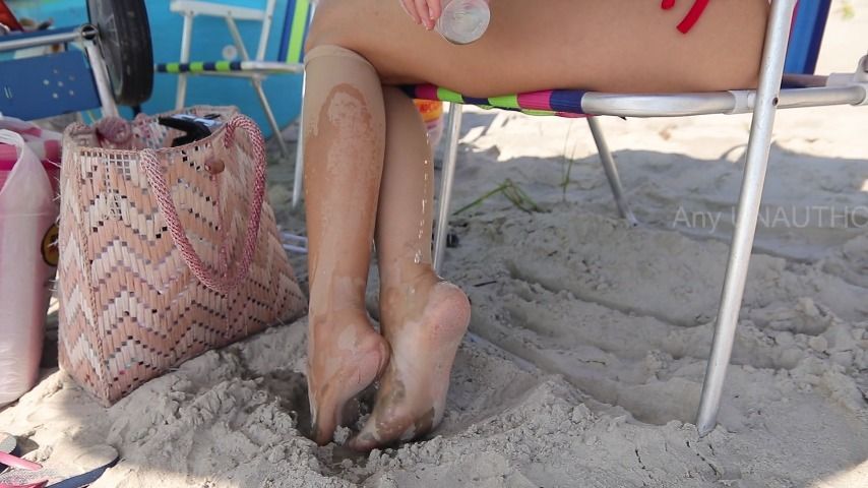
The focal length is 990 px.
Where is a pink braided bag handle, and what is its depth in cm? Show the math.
Pixel: (181, 233)
Edges: (207, 286), (236, 115)
Size in the image = sqrt((236 - 207)^2 + (286 - 115)^2) = 173 px
Physical size ≈ 19.9 cm
Depth = focal length * physical size / size in the image = 990 * 19.9 / 173 = 113.9 cm
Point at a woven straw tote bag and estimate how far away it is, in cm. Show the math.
Pixel: (165, 249)
Edges: (110, 404), (207, 107)
Size in the image = sqrt((207 - 110)^2 + (404 - 107)^2) = 312 px
Physical size ≈ 36.1 cm
Depth = focal length * physical size / size in the image = 990 * 36.1 / 312 = 114.5 cm
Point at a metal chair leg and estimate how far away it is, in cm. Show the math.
Pixel: (446, 185)
Edges: (436, 270), (456, 104)
Size in the image = sqrt((456 - 436)^2 + (270 - 104)^2) = 167 px
Physical size ≈ 21.4 cm
Depth = focal length * physical size / size in the image = 990 * 21.4 / 167 = 126.9 cm
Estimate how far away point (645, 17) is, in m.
0.933
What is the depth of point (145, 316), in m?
1.144
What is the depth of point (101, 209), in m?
1.108
